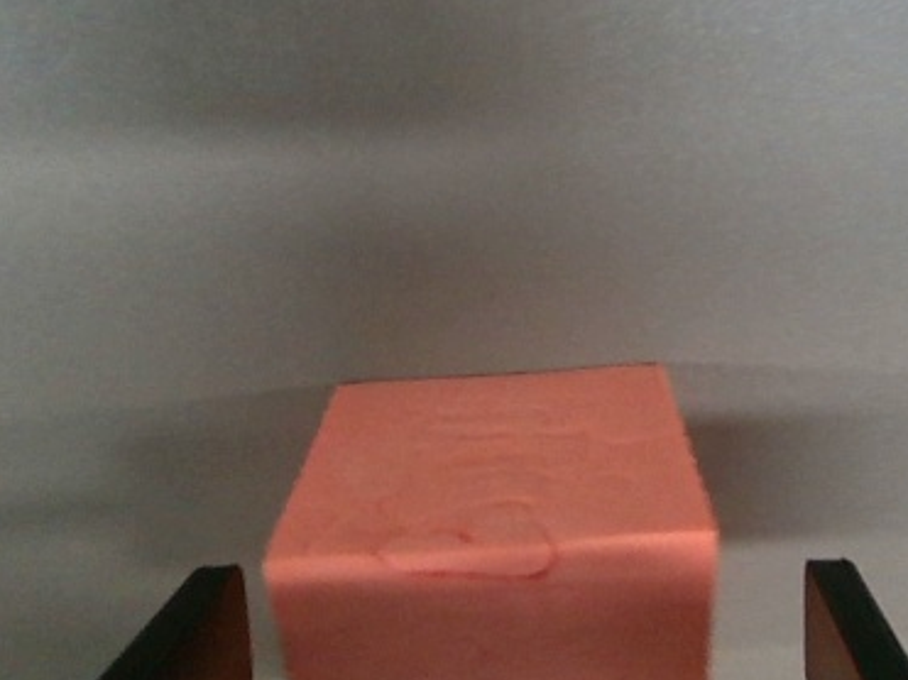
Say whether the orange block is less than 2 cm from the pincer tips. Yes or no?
no
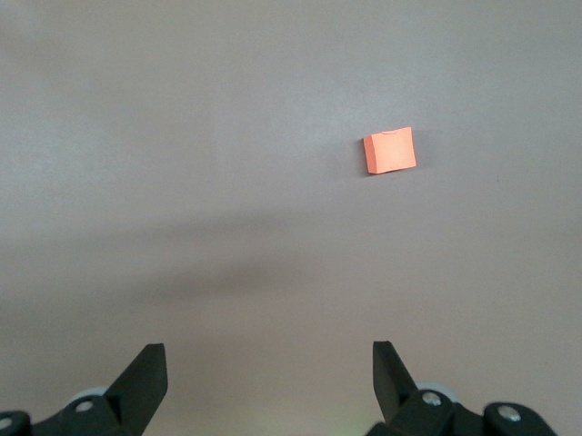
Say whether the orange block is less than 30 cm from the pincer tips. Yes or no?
no
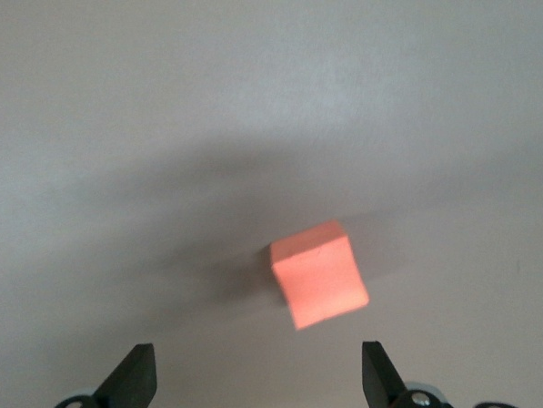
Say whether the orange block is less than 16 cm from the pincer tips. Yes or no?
yes
